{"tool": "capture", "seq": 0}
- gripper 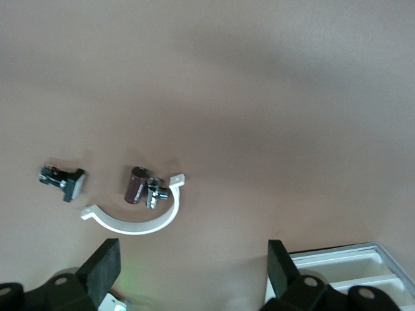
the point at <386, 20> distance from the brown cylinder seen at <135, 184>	44.2 cm
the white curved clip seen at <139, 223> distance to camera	49.4 cm
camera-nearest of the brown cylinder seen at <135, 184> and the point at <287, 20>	The point at <287, 20>
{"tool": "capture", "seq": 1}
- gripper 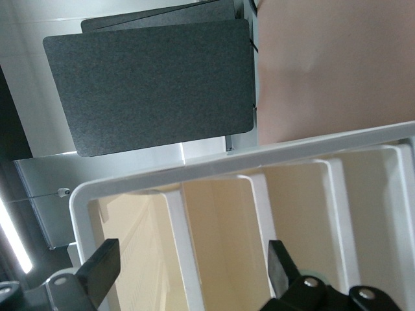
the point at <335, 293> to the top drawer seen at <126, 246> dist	19.7 cm
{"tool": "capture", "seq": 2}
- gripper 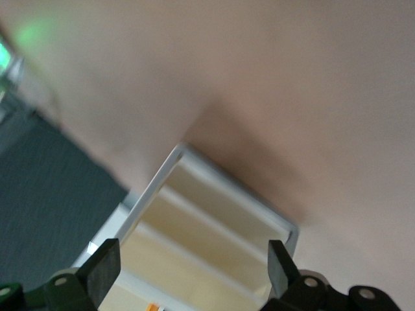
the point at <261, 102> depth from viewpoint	29.5 cm
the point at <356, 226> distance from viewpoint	38.8 cm
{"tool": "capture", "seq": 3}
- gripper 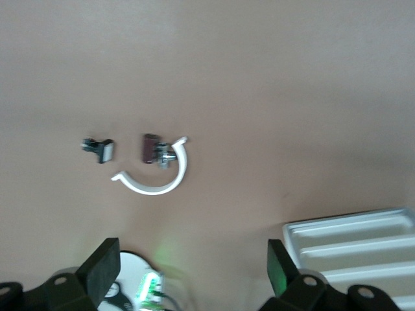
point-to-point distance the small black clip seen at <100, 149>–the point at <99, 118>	6.8 cm
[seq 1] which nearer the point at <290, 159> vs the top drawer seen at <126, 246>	The point at <290, 159>
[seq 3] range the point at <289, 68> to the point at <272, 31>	7.4 cm
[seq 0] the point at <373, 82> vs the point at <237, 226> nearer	The point at <373, 82>
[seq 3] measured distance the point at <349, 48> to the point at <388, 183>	31.0 cm
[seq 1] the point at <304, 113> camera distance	41.4 cm
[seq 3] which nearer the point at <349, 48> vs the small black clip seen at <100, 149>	The point at <349, 48>
